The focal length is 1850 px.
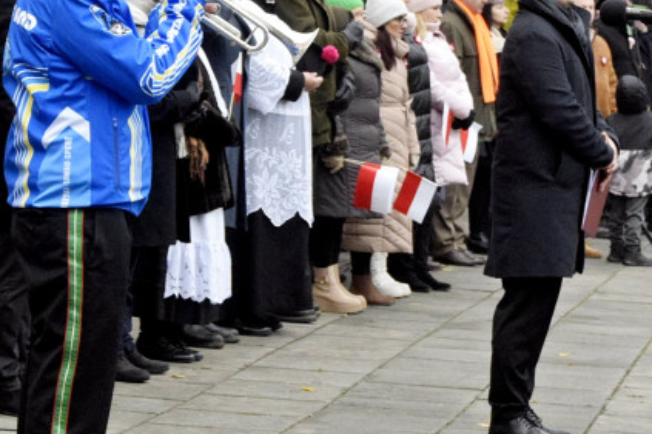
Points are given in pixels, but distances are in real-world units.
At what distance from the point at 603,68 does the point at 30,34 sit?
32.4ft

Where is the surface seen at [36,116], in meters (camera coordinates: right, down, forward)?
(-0.80, -0.28, 5.23)

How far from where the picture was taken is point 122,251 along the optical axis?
5307mm

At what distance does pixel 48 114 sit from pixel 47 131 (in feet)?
0.16

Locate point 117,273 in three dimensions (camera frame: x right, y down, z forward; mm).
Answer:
(-580, 155, 5288)

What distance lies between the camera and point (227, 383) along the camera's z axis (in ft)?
29.2

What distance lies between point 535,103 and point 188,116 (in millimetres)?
1559

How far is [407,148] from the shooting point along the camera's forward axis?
11720mm

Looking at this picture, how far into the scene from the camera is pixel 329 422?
8134 millimetres

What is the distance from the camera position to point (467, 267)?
13820 millimetres

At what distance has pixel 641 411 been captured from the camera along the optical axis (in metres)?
8.68

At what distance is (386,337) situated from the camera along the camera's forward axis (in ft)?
34.4

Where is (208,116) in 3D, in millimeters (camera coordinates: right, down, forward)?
(-531, -461, 8500)

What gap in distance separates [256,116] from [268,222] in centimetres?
62

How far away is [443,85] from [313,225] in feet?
5.99

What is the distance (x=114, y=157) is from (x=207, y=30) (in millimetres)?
3912

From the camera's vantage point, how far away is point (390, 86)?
37.8 feet

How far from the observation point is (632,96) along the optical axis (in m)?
7.78
